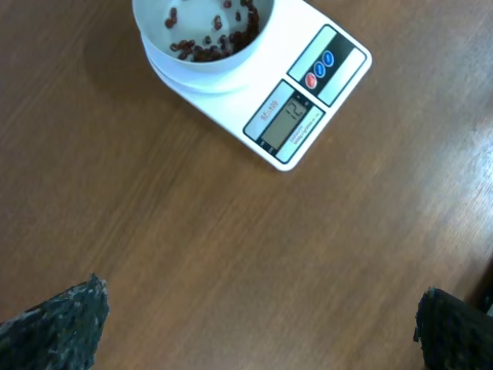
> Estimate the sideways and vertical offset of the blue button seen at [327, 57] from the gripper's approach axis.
Right 6.0 centimeters, up 4.1 centimeters.
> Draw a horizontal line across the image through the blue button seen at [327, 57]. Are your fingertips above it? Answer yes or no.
No.
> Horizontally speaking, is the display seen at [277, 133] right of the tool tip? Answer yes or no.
Yes.
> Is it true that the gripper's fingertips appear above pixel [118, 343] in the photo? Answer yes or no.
Yes.
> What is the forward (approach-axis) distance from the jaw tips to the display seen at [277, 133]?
Roughly 24.9 centimeters.
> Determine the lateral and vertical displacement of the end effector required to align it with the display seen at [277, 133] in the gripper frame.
Right 1.0 centimeters, down 2.7 centimeters.
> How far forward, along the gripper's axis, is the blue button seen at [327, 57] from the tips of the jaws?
Roughly 28.9 centimeters.
